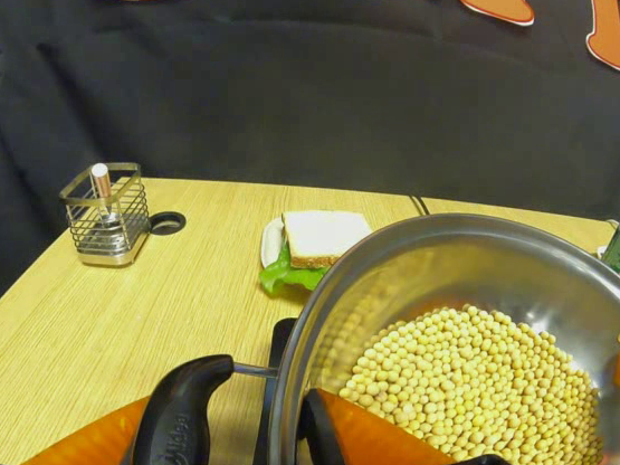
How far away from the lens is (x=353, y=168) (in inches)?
22.47

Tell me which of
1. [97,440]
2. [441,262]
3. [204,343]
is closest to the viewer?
[97,440]

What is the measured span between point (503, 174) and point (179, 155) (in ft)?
1.887

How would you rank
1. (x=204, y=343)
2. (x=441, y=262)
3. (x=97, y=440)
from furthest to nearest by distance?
(x=204, y=343) > (x=441, y=262) > (x=97, y=440)

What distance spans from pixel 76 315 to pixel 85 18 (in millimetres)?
514

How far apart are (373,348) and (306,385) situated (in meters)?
0.084

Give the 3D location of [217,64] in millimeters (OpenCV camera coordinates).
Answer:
(-123, -283, 453)

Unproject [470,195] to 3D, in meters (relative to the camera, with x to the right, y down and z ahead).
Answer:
(0.299, -0.075, 0.598)

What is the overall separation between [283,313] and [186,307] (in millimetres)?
91

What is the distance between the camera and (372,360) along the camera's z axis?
7.56 inches

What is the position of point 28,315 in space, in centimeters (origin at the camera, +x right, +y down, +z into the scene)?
(-26.3, 9.4, 24.9)

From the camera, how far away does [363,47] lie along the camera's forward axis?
43.8 centimetres

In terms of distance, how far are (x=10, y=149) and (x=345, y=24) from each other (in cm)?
61.2

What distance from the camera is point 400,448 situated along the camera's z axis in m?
0.085

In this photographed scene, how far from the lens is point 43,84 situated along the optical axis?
0.427 m

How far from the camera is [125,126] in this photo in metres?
0.519

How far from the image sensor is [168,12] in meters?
0.393

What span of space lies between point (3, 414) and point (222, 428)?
17.5 cm

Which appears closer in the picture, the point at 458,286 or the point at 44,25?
the point at 458,286

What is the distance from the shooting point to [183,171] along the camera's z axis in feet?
1.909

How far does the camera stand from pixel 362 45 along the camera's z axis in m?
0.436

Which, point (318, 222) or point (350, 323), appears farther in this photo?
point (318, 222)
